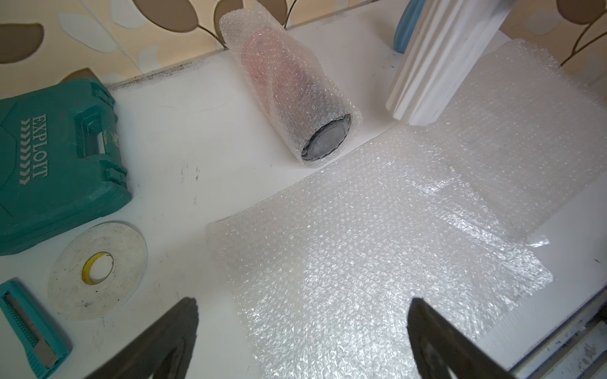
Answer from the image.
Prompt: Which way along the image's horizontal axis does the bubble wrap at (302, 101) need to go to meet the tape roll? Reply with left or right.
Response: left

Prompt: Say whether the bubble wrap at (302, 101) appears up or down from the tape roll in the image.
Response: up

